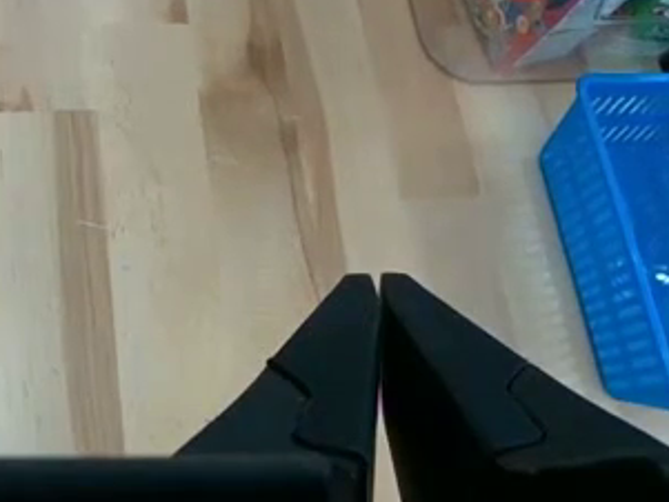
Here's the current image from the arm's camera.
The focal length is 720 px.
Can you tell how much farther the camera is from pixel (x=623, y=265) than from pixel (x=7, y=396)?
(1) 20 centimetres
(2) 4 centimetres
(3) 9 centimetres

2

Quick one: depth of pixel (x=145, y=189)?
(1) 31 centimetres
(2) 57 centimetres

1

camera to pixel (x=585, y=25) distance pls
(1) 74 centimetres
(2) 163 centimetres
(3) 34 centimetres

3

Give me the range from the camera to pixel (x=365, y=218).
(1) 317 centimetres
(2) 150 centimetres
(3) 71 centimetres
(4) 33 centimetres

4

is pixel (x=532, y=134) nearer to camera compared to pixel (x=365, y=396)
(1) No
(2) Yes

1

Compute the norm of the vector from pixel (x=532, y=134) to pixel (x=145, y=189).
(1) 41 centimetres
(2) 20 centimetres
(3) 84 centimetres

2

